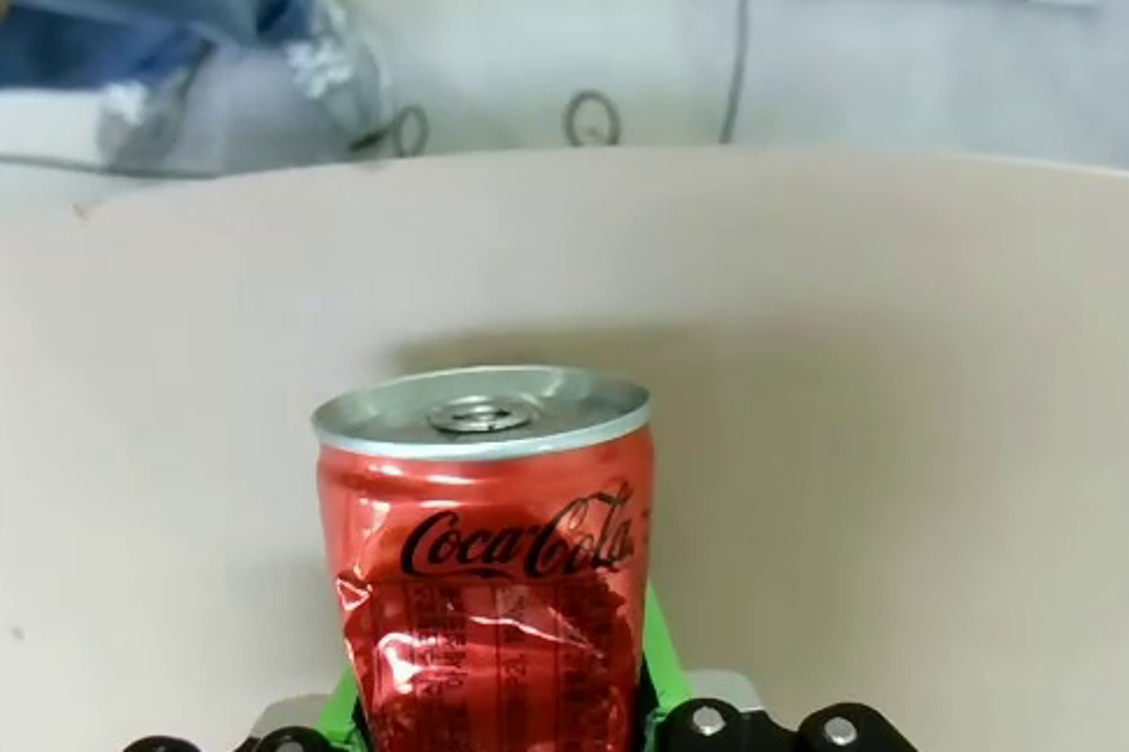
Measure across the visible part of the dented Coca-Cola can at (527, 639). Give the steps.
Actual span ≈ 4.2 cm
Endpoints: (348, 651), (643, 632)
Apparent span = √((643 - 348)² + (651 - 632)²) = 296 px
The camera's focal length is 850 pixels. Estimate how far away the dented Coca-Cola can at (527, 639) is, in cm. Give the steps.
Depth = focal length × actual span / apparent span = 850 × 4.2 / 296 = 12.1 cm
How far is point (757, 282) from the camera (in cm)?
14.0
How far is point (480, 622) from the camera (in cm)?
11.0
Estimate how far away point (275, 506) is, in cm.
15.9
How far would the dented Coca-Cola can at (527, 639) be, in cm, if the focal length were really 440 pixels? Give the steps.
Depth = focal length × actual span / apparent span = 440 × 4.2 / 296 = 6.2 cm
